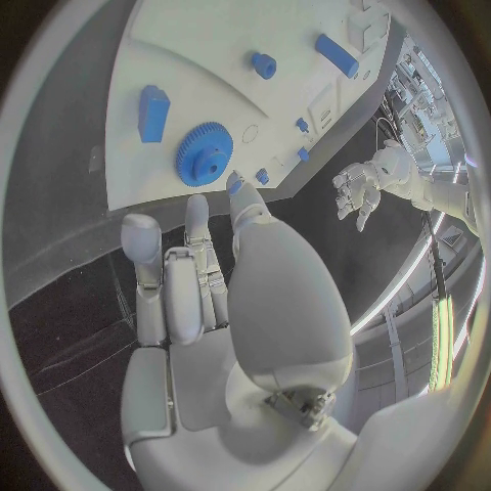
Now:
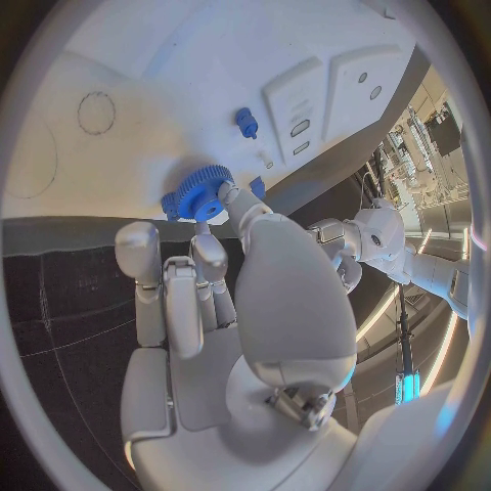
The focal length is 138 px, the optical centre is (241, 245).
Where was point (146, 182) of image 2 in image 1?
[254, 163]
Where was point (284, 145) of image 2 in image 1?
[317, 126]
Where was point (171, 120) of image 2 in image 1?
[273, 131]
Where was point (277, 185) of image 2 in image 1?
[314, 146]
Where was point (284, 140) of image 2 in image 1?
[317, 124]
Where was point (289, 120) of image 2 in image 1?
[320, 114]
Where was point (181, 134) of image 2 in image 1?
[275, 136]
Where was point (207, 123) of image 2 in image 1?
[285, 129]
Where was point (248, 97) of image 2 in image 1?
[302, 113]
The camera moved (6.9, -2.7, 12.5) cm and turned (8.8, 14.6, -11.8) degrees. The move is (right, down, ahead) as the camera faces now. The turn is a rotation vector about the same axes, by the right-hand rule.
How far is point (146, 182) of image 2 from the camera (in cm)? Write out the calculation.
In image 1: (254, 163)
Lens distortion: too large to triangulate
Estimated depth ≈ 10.4 cm
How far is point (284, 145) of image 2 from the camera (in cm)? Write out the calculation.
In image 1: (317, 126)
Lens distortion: too large to triangulate
Estimated depth ≈ 14.0 cm
